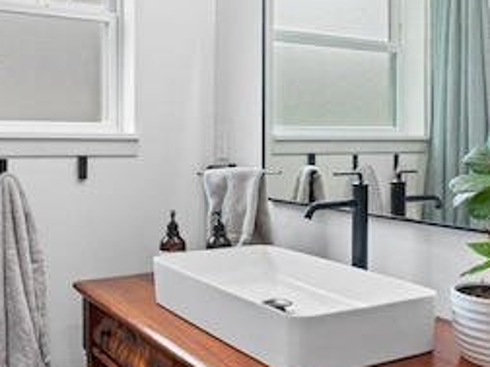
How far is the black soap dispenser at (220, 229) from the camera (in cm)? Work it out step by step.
Edges: (219, 210), (219, 248)
Actual span ≈ 11.3 cm
Span in the image = 248 − 210 = 38 px
Focal length ≈ 720 px
Distance from the camera = focal length × actual span ÷ span in the image = 720 × 11.3 ÷ 38 = 214.1 cm
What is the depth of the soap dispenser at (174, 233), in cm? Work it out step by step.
Edges: (172, 209), (173, 252)
Actual span ≈ 13.4 cm
Span in the image = √((173 − 172)² + (252 − 209)²) = 43 px
Distance from the camera = focal length × actual span ÷ span in the image = 720 × 13.4 ÷ 43 = 224.4 cm
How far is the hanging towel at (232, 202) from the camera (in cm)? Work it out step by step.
Edges: (236, 166), (236, 246)
Actual span ≈ 23.4 cm
Span in the image = 246 − 166 = 80 px
Distance from the camera = focal length × actual span ÷ span in the image = 720 × 23.4 ÷ 80 = 210.6 cm
